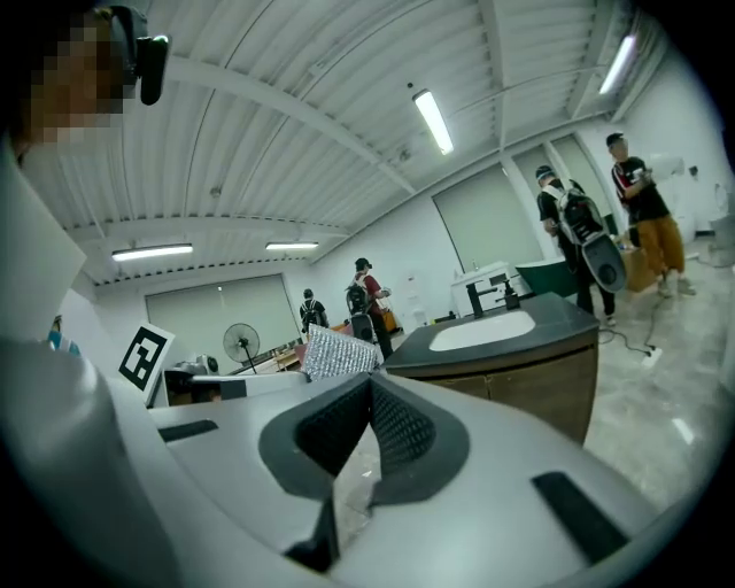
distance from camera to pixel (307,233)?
3.24m.
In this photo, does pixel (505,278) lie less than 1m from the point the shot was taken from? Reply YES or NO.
NO.
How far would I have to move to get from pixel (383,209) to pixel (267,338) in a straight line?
4.14m.
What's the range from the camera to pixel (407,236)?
3.61m.
